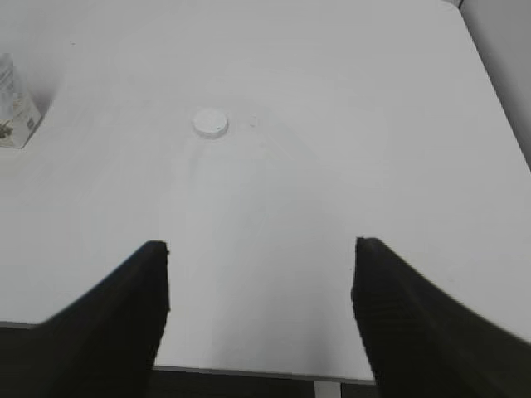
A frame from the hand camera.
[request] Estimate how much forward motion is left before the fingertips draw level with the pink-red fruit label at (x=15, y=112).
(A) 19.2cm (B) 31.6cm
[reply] (B) 31.6cm
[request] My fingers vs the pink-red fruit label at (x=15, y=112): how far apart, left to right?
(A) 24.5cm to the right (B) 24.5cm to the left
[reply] (B) 24.5cm to the left
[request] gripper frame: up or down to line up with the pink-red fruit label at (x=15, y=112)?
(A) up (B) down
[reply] (B) down
